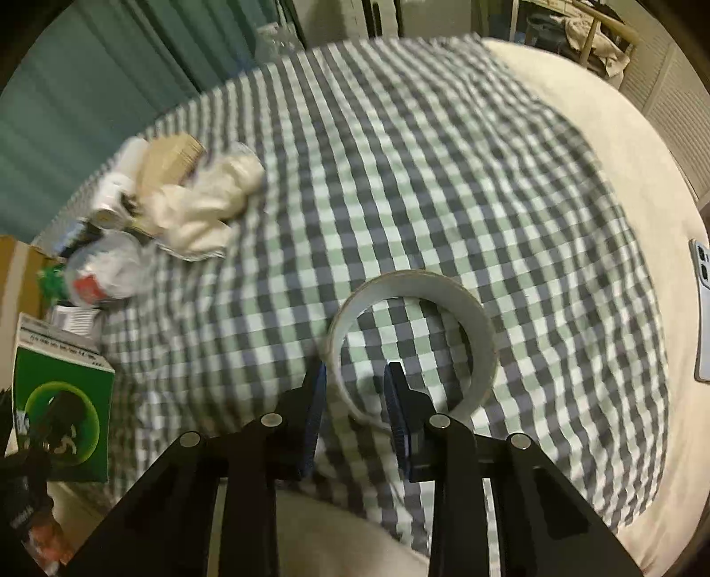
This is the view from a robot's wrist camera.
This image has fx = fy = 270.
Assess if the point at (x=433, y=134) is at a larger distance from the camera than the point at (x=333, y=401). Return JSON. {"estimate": true}
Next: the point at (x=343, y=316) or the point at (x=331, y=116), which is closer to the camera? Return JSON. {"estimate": "point at (x=343, y=316)"}
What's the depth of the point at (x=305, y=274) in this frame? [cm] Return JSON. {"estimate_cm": 16.8}
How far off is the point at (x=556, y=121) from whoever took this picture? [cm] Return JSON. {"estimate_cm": 16.3}
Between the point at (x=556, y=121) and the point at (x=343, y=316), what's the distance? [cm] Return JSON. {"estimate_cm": 26.2}
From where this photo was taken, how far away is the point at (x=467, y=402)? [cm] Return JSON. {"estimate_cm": 13.4}
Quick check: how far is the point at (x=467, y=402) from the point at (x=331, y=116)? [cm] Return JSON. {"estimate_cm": 24.7}
